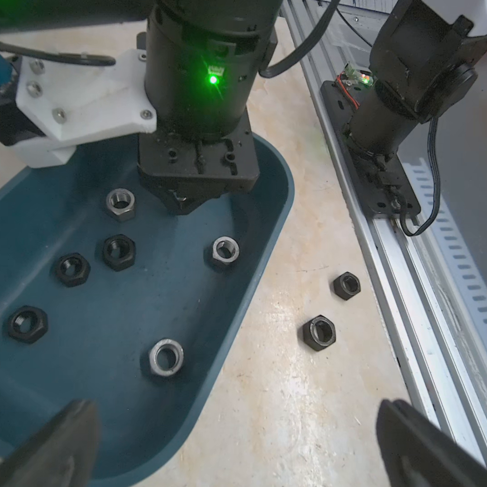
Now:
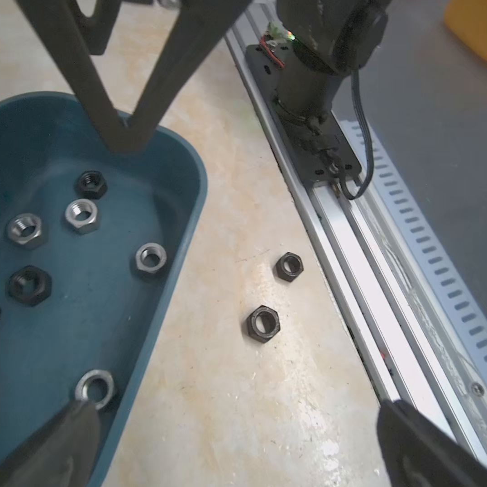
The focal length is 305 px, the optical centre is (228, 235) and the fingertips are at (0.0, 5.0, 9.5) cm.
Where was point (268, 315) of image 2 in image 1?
[325, 325]
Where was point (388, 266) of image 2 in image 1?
[438, 305]
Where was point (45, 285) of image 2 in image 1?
[133, 254]
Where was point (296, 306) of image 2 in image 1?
[348, 323]
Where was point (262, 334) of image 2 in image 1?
[319, 342]
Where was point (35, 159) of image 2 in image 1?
[134, 144]
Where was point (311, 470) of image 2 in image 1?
[351, 481]
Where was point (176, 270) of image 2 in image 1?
[263, 264]
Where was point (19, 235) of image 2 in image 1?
[114, 206]
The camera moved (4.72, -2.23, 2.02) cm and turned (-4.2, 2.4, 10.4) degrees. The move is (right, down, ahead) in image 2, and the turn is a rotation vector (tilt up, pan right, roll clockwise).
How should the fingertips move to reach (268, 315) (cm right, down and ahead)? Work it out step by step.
Same point in image 1: (325, 325)
Lens distortion: small
Without the rotation = (325, 325) rotated by (4.2, -2.4, -10.4) degrees = (322, 283)
Parallax in x = 322 - 268 = 54 px
Pixels from centre = 322 - 228 = 94 px
Depth = (focal length · move right - pixels from centre · move ahead) / parallax = (305 · 4.72 - 94 · 2.02) / 54 = (1439.6 - 189.88) / 54 = 1249.72 / 54 = 23.1 cm
Right of the camera ≈ 3.0 cm
Down from the camera ≈ 5.6 cm
From the fingertips = (right, down, depth) - fingertips = (3.0, 5.6, 23.1) - (0.0, 5.0, 9.5) = (3.0, 0.6, 13.6) cm
Would the fingertips close on that exact spot? no
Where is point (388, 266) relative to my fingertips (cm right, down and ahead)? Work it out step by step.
Same point in image 1: (438, 305)
Lens distortion: small
Without the rotation = (438, 305) rotated by (4.2, -2.4, -10.4) degrees = (425, 244)
Parallax in x = 425 - 388 = 37 px
Pixels from centre = 425 - 228 = 197 px
Depth = (focal length · move right - pixels from centre · move ahead) / parallax = (305 · 4.72 - 197 · 2.02) / 37 = (1439.6 - 397.94) / 37 = 1041.66 / 37 = 28.2 cm
Right of the camera ≈ 14.8 cm
Down from the camera ≈ 2.6 cm
From the fingertips = (right, down, depth) - fingertips = (14.8, 2.6, 28.2) - (0.0, 5.0, 9.5) = (14.8, -2.4, 18.7) cm
Would the fingertips close on that exact spot? no
